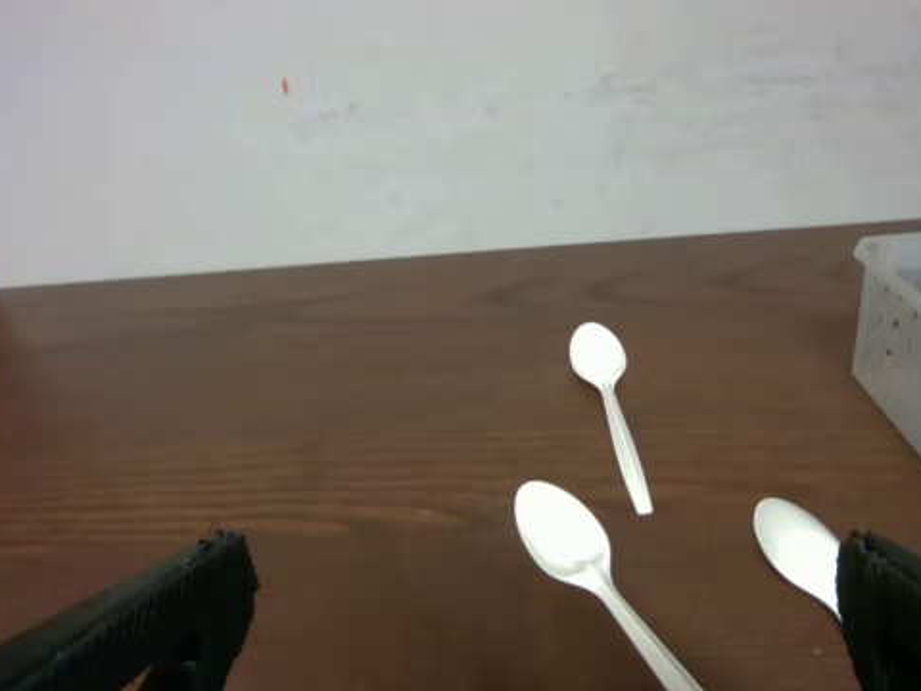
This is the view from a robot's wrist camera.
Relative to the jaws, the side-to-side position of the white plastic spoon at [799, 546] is 4.8in right.
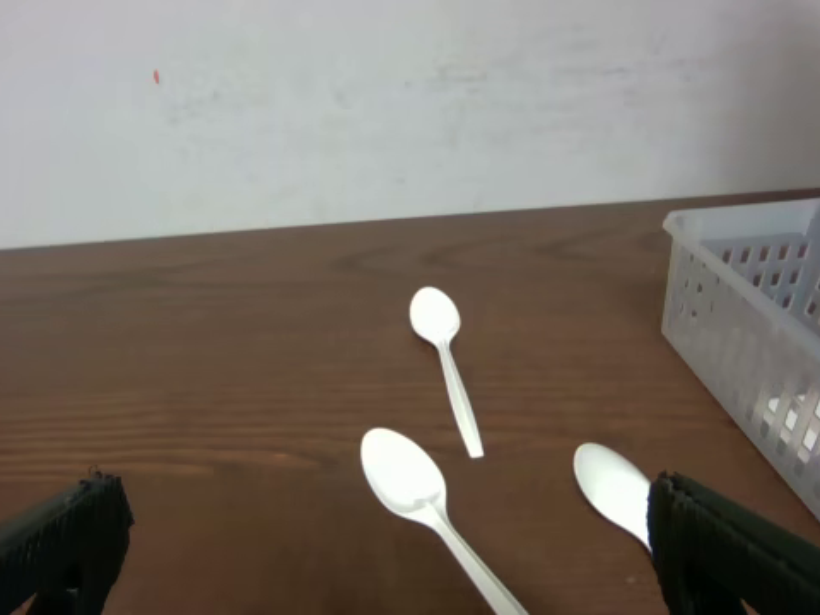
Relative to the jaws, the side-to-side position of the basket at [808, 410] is 8.0in right.
